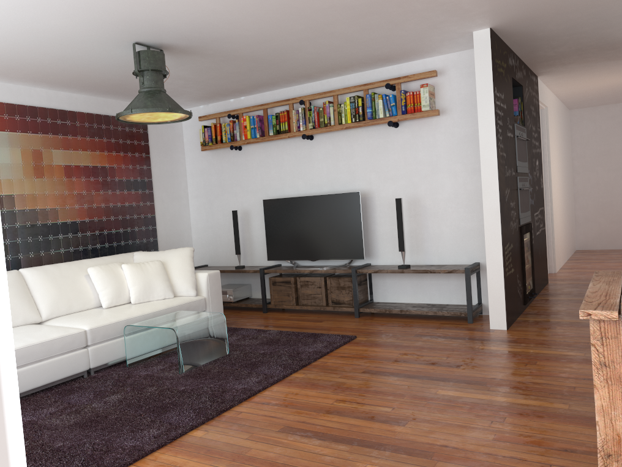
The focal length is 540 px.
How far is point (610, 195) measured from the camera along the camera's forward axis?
946 cm

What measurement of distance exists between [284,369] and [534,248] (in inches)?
134

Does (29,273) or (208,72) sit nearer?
(29,273)

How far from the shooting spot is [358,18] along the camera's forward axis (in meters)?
3.98

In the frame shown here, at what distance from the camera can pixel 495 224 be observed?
4.56 meters

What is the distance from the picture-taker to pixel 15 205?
5.06 meters

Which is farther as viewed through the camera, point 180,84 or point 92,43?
point 180,84

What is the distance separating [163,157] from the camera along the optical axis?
6687 millimetres

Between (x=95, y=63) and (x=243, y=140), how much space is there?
2031 millimetres

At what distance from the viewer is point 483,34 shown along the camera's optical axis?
4477mm

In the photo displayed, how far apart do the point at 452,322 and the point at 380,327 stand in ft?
2.16

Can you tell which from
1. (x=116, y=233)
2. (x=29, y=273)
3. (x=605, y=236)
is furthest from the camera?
(x=605, y=236)

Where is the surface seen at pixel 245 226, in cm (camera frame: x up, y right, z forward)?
(9, -80, 660)

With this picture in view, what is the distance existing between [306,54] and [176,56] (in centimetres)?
112

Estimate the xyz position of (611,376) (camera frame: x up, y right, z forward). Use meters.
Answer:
(-0.51, 1.06, 1.92)

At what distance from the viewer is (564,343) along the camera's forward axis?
13.3ft

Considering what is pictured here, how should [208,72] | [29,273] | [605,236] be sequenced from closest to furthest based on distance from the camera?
[29,273]
[208,72]
[605,236]

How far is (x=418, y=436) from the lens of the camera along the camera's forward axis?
105 inches

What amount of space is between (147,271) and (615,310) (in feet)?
13.1

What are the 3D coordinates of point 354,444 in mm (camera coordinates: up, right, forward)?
(-1024, 213, 2638)

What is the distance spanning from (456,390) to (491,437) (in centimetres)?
66

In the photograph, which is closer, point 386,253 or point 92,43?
point 92,43

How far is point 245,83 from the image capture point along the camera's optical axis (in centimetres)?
574
